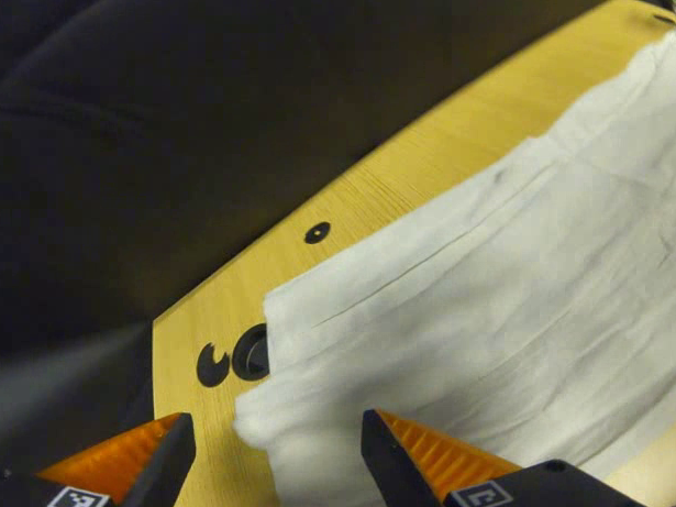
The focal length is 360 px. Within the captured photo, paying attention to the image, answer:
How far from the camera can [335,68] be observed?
234mm

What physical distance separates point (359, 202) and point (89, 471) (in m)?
0.302

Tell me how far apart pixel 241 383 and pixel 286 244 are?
153mm

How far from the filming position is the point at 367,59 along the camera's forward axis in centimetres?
24.0

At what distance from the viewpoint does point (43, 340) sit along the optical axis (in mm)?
257

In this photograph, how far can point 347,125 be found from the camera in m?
0.291

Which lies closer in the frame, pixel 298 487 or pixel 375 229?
pixel 298 487

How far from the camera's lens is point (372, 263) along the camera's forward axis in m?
0.269

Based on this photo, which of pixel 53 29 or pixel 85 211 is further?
pixel 85 211

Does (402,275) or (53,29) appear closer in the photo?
(53,29)

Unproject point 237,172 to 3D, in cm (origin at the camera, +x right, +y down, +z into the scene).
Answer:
(-7.9, -7.5, 26.8)

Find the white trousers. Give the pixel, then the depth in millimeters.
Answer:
(518, 297), 191 millimeters

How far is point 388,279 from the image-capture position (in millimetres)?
252

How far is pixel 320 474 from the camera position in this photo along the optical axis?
0.172 m

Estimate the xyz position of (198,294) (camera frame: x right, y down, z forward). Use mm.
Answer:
(-150, 50, 357)

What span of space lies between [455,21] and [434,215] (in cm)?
20.8

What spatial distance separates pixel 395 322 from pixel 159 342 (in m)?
0.270

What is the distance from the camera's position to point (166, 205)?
0.252 meters
